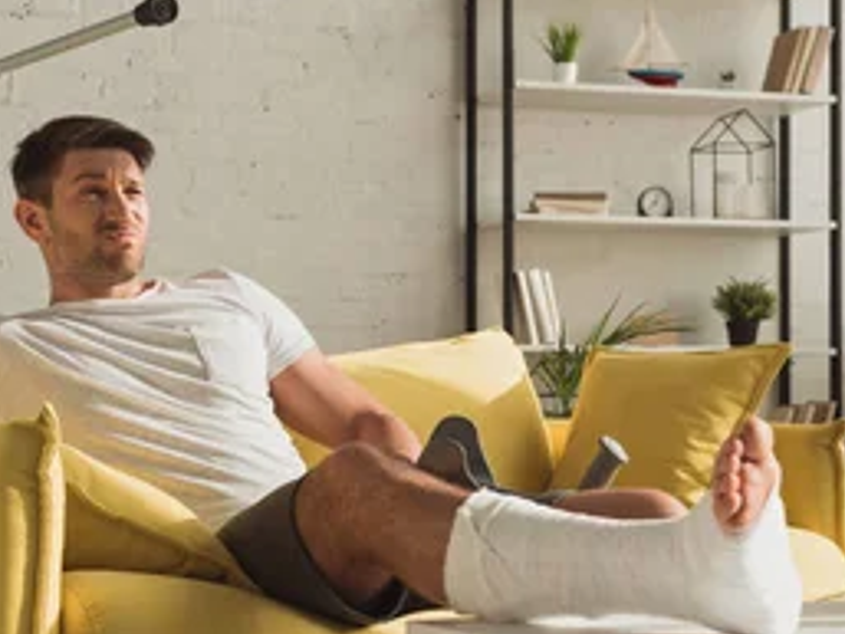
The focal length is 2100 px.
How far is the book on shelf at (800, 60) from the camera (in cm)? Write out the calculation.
Edges: (798, 26), (798, 95)
Real size ≈ 19.9 cm
Size in the image = 95 − 26 = 69 px
Depth = focal length × real size / size in the image = 2100 × 19.9 / 69 = 605.7 cm
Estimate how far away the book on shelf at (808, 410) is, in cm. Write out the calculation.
Edges: (768, 415), (838, 411)
Real size ≈ 20.0 cm
Size in the image = √((838 − 768)² + (415 − 411)²) = 70 px
Depth = focal length × real size / size in the image = 2100 × 20.0 / 70 = 600.0 cm
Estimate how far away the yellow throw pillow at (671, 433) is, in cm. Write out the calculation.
Edges: (552, 485), (789, 346)
Real size ≈ 46.1 cm
Size in the image = √((789 − 552)² + (485 − 346)²) = 275 px
Depth = focal length × real size / size in the image = 2100 × 46.1 / 275 = 352.0 cm
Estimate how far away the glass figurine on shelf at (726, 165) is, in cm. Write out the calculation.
Edges: (737, 109), (737, 220)
Real size ≈ 33.6 cm
Size in the image = 220 − 109 = 111 px
Depth = focal length × real size / size in the image = 2100 × 33.6 / 111 = 635.7 cm
